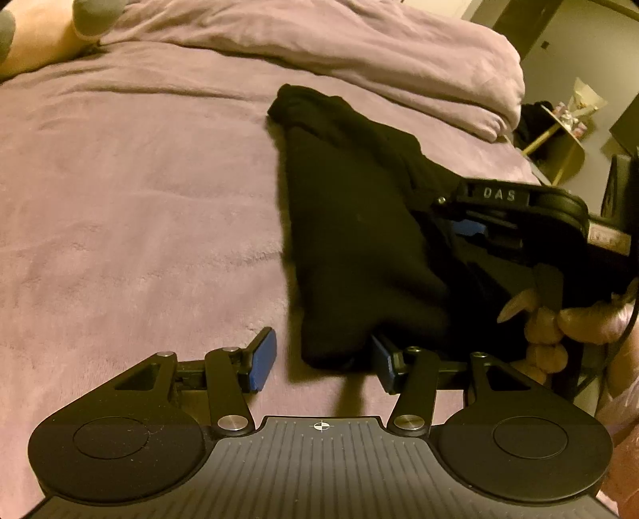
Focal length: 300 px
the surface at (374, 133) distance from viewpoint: 0.246 m.
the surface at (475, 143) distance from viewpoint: 0.526 m.
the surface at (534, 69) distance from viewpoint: 1.830 m.
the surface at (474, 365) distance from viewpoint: 0.082 m.
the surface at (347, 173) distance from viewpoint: 0.225 m.
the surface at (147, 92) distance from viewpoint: 0.255 m.
